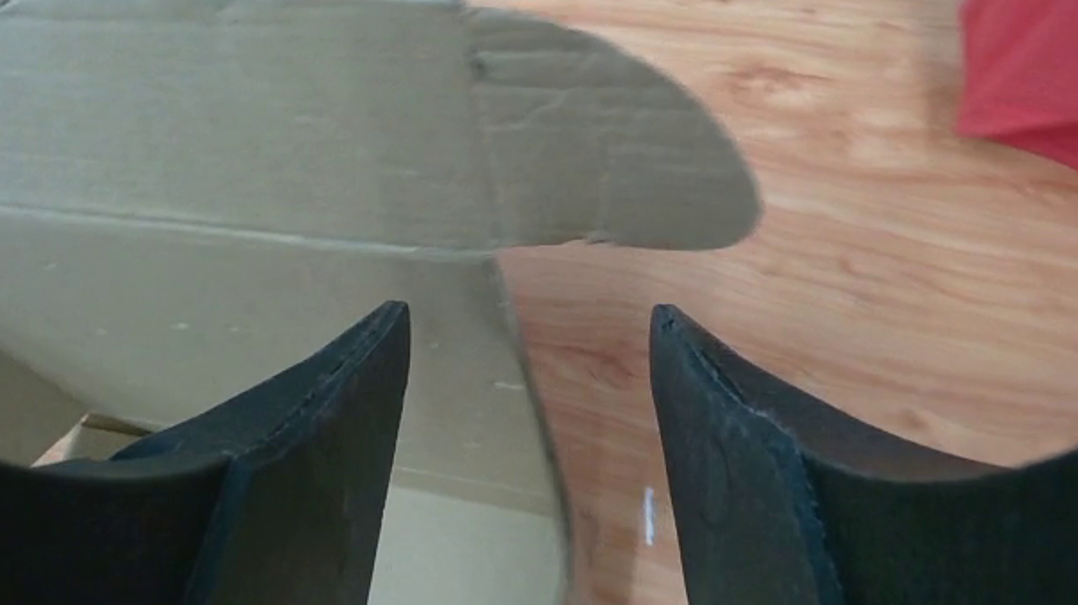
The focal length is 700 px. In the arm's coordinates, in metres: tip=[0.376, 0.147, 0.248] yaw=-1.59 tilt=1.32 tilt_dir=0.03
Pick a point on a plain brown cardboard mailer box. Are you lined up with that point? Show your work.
Plain brown cardboard mailer box: pixel (210, 178)
Spot straight below the gripper: (603, 457)
Gap right in the image ~ -0.065 m
Gap up in the image ~ 0.030 m
Image right, in the arm's axes = (cos(yaw), sin(yaw)) = (cos(-1.59), sin(-1.59)) = (-0.019, -1.000)
Image up, in the arm's axes = (-sin(yaw), cos(yaw)) = (1.000, -0.019)
Move = gap right * image right + gap up * image up = -0.065 * (-0.019, -1.000) + 0.030 * (1.000, -0.019) = (0.031, 0.064) m
Goal = tip + move = (0.376, 0.147) + (0.031, 0.064) = (0.407, 0.211) m
Length of the move = sqrt(0.031**2 + 0.064**2) = 0.071 m
Lined up (within 0.02 m)? 0.071 >= 0.02, so no
